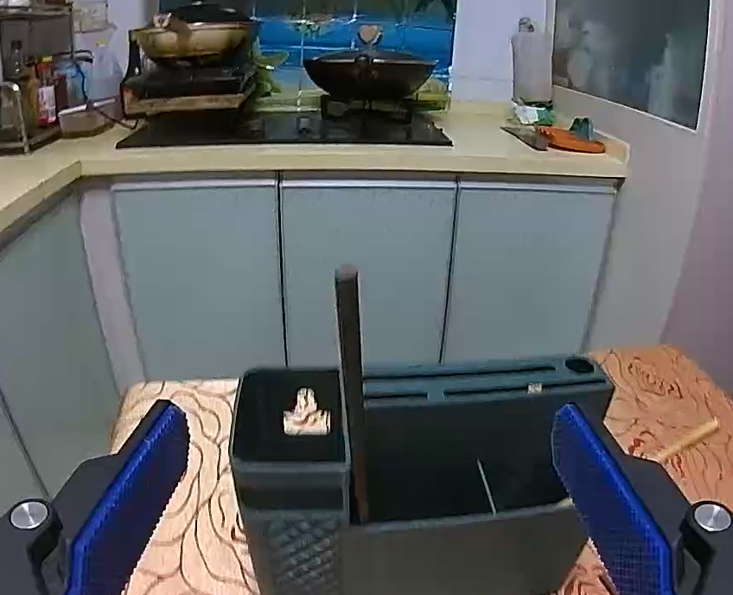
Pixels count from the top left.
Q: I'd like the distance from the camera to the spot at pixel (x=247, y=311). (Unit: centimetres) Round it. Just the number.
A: 118
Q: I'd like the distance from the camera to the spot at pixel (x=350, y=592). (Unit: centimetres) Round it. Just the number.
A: 29
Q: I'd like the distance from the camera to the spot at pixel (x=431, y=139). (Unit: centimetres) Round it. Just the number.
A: 115
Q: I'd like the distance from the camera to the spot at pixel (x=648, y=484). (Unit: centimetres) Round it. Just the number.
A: 8
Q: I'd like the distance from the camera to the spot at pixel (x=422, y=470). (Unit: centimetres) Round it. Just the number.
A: 30
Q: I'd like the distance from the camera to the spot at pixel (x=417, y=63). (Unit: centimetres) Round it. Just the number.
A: 113
